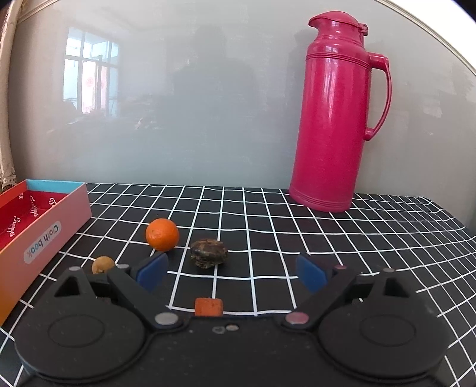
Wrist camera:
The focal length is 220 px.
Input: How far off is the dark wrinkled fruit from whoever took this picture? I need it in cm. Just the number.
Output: 22.2
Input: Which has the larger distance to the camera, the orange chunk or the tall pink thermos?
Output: tall pink thermos
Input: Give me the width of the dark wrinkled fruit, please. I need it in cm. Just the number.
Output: 3.8
